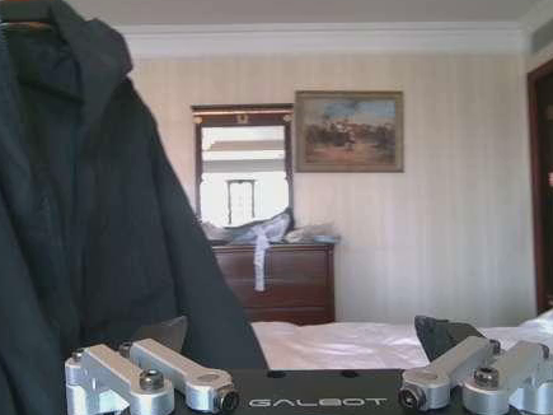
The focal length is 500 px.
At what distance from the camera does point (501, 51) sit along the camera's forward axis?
3837 mm

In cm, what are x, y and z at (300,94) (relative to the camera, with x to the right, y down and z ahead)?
(18.1, -84.3, 376.6)

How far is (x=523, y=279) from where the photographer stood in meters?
3.725

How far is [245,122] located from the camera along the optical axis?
3703 millimetres

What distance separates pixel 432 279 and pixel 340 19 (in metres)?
2.040

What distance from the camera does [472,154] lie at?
3784mm

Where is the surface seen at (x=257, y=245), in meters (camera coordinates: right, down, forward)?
(-0.121, 0.238, 3.185)

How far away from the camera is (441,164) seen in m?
3.775

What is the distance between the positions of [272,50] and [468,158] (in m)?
1.686

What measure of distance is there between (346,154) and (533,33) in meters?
1.637

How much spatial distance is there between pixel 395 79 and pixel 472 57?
61.5cm

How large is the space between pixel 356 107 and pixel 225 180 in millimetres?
1121

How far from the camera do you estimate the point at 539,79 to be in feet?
11.967

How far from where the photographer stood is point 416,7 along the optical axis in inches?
139.08

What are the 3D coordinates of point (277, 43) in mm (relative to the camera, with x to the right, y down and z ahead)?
(10, -1232, 3789)

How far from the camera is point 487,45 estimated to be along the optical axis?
3830 millimetres

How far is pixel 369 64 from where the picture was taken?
12.474 feet

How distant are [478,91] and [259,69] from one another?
166.9cm
